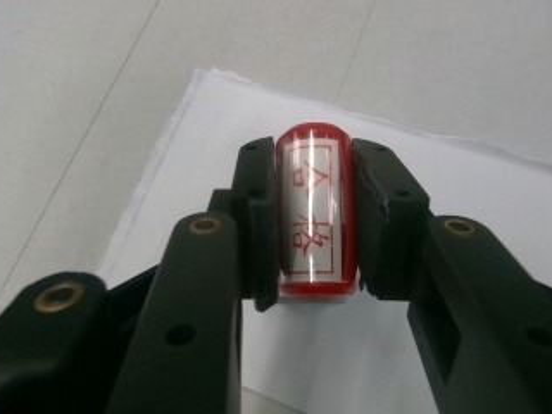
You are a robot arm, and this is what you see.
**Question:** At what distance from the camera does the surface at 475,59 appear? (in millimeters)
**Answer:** 152 millimeters

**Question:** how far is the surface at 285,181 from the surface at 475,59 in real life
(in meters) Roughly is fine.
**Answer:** 0.11 meters

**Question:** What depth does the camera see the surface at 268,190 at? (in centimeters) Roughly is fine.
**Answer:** 9 centimeters

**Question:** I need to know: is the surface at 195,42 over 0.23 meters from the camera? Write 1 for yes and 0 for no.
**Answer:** 0

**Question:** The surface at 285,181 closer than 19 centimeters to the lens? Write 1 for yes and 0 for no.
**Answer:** 1

